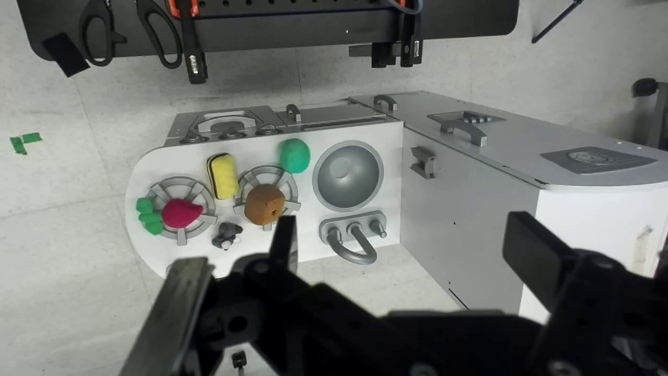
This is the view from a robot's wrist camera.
- How far is the grey faucet at (356,258) from me, looking through this camera?
- Maybe 799 mm.
- Checking: how far is the point at (538,57) from my camera right now?
- Close to 1369 mm.
- how far apart the round sink basin at (348,183) and the point at (561,303)
- Close to 773 mm.
- What distance separates the grey faucet at (356,258) from the point at (130,337)?
- Somewhere around 992 mm.
- is the round sink basin at (348,183) further away than 500 mm from cam
Write 1 for yes and 0 for no.
- 1
- How far back from the point at (181,69) is the point at (130,337) along the optical axis?
- Looks like 242 mm.
